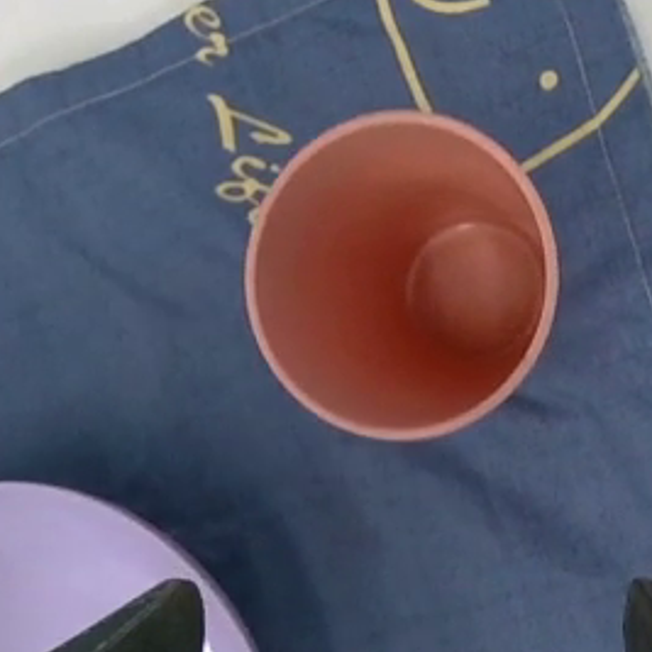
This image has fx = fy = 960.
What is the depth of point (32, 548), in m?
0.43
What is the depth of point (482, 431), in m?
0.39
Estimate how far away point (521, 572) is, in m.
0.39
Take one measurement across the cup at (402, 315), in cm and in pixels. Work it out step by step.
True span: about 8.8 cm
Edge pixels: (402, 111), (402, 438)
Apparent span = 438 - 111 = 327 px
